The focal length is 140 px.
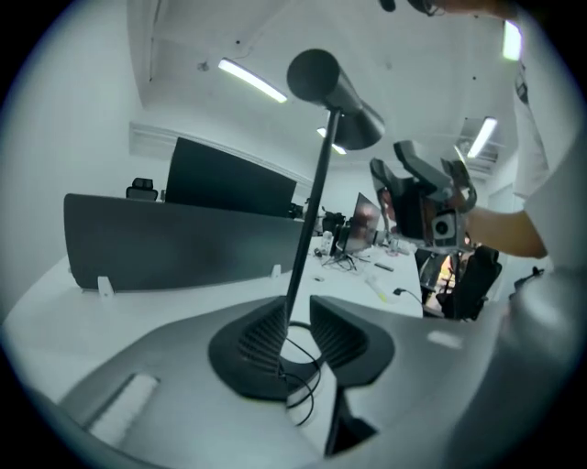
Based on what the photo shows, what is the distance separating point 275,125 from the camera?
3.13 metres

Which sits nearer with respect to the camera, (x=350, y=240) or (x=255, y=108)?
(x=350, y=240)

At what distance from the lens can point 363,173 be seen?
3795 mm

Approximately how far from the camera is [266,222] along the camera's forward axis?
0.50 metres

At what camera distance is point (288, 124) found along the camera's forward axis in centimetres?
314.2

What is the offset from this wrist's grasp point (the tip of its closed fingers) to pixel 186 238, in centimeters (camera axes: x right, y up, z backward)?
(-30.9, 3.8, -22.0)

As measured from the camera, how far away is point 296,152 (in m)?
3.81

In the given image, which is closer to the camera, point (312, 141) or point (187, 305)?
point (187, 305)

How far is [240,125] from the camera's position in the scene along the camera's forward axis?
8.635ft

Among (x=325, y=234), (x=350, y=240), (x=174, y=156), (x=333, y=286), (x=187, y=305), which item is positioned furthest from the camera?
(x=325, y=234)

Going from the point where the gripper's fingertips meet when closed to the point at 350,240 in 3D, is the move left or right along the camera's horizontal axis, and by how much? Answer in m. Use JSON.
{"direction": "right", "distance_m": 0.334}

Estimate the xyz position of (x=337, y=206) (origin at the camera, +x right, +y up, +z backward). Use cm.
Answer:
(138.7, 84.8, -424.3)

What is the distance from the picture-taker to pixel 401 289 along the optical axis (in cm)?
51.1

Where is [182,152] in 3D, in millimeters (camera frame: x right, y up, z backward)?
(-385, 280, -361)

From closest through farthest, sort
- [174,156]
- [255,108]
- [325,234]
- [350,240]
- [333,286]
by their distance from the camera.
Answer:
[174,156], [333,286], [350,240], [325,234], [255,108]

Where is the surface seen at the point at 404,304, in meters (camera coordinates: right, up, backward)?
(0.491, -0.319, -0.477)

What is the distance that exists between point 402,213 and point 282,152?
13.191 ft

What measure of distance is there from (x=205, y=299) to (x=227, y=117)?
367.8 cm

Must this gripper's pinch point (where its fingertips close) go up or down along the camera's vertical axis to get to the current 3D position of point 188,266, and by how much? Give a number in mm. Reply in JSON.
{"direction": "down", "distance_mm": 45}

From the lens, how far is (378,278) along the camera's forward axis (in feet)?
2.15

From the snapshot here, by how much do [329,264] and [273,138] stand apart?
3.69 meters

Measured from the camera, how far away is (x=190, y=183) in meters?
0.42

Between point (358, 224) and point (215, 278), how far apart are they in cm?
80.5

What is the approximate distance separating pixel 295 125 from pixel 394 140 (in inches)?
104.24

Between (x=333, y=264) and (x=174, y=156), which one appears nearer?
(x=174, y=156)

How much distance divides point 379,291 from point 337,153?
4872 millimetres

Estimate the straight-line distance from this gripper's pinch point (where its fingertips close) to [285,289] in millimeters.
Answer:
436
